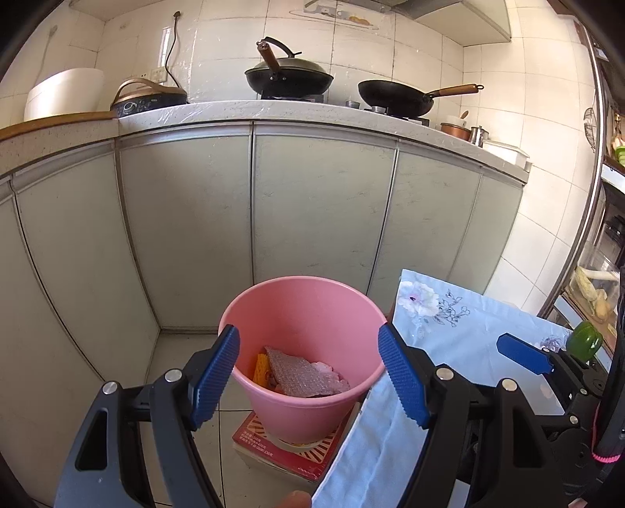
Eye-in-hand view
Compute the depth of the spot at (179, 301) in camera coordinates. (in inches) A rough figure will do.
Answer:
28in
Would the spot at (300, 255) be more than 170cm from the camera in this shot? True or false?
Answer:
false
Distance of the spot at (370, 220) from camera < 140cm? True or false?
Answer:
true
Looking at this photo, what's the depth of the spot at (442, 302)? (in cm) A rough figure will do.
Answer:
37cm
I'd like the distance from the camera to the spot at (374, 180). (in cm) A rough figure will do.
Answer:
63cm
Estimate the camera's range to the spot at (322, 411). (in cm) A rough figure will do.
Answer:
23cm
